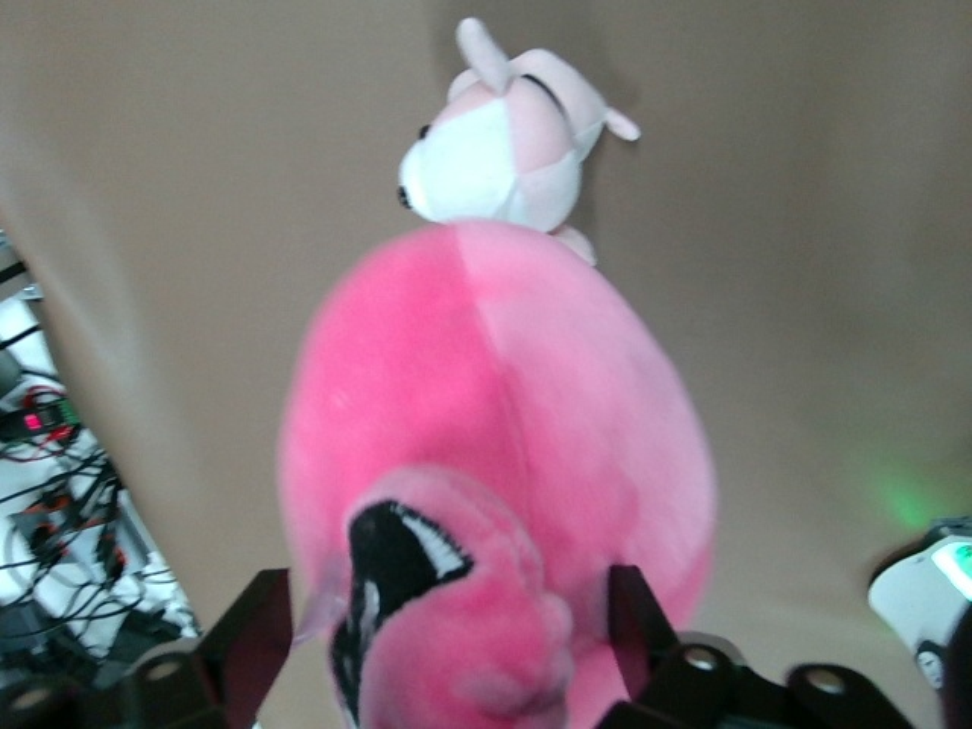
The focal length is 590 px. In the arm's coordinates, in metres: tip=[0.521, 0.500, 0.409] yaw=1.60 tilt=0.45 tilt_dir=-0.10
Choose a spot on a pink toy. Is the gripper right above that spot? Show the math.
Pink toy: pixel (494, 444)
Where the gripper would land: (499, 186)
Gap right in the picture ~ 0.012 m
Gap up in the picture ~ 0.042 m, after correcting for the viewing angle (in raw pixels, the point is below the landing spot)
Picture right, in the arm's axes = (cos(yaw), sin(yaw)) = (cos(1.60), sin(1.60)) = (-0.029, 1.000)
Picture up, in the arm's axes = (-sin(yaw), cos(yaw)) = (-1.000, -0.029)
Move = gap right * picture right + gap up * picture up = 0.012 * (-0.029, 1.000) + 0.042 * (-1.000, -0.029) = (-0.042, 0.011) m
Goal = tip + move = (0.521, 0.500) + (-0.042, 0.011) = (0.479, 0.511) m
Length of the move = sqrt((-0.042)**2 + 0.011**2) = 0.043 m
Lined up (within 0.02 m)? 0.043 >= 0.02, so no
